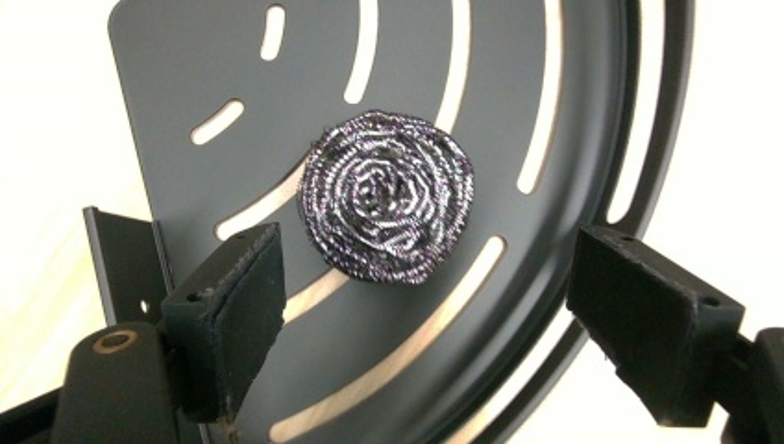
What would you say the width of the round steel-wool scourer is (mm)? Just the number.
53
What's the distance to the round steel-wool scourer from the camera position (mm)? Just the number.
122
